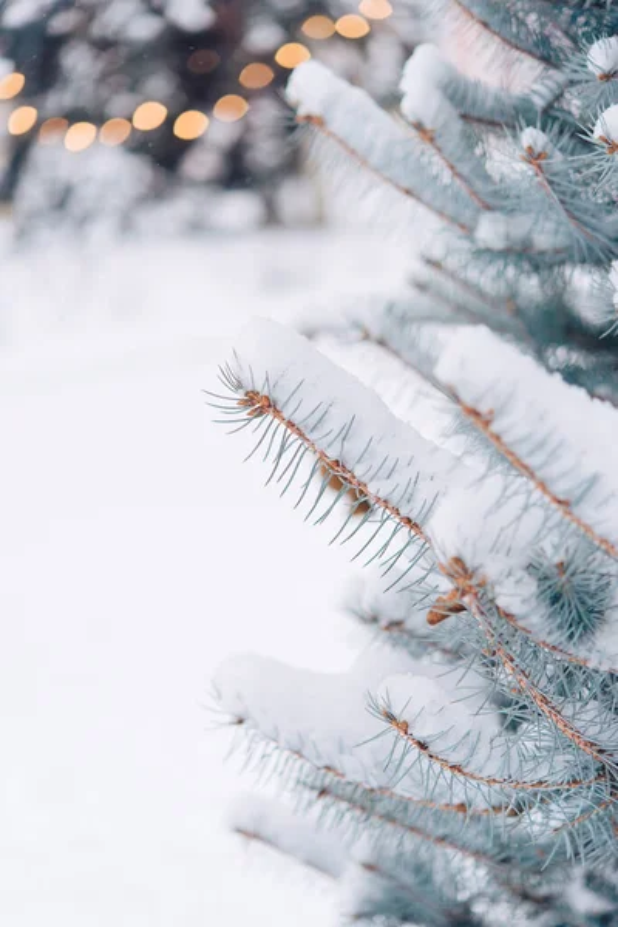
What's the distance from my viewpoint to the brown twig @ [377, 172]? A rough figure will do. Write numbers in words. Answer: Eight hundred forty-four millimetres
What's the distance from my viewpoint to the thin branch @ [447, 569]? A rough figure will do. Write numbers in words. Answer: Five hundred seventy-one millimetres
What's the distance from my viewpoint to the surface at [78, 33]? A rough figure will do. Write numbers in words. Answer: One thousand seventeen millimetres
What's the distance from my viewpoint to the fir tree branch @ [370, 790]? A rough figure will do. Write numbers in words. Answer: Seven hundred eighty-three millimetres
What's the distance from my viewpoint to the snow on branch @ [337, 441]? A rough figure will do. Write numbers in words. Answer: Six hundred sixteen millimetres
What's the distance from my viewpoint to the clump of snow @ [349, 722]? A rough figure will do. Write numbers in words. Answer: Eight hundred three millimetres
